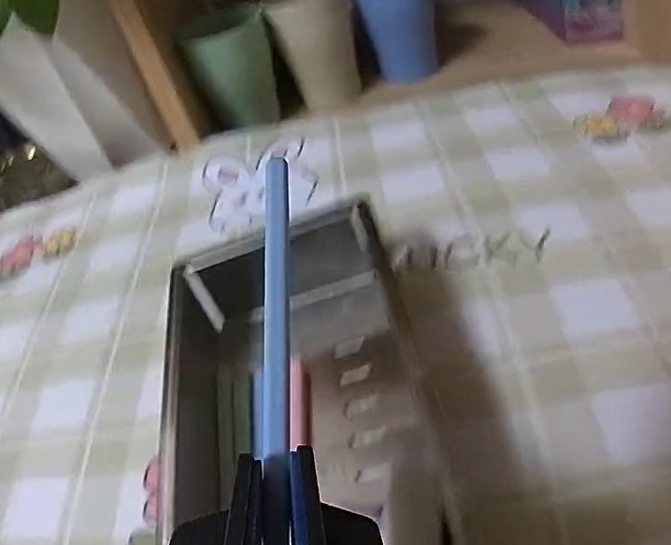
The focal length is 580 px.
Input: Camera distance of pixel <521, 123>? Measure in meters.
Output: 0.365
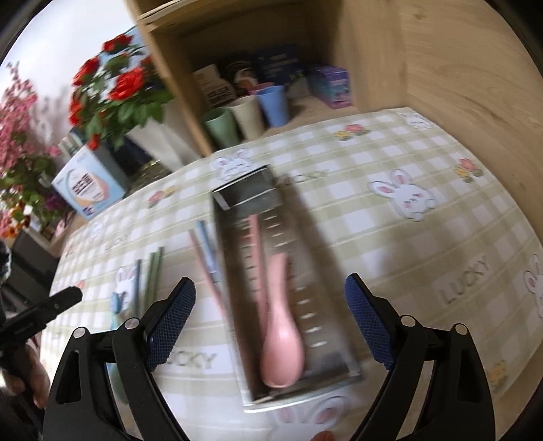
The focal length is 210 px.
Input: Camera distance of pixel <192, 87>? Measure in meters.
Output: 0.432
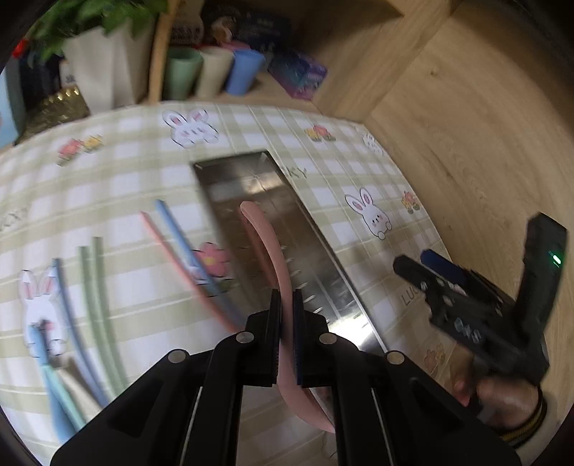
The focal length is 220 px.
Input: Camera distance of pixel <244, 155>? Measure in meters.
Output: 0.238
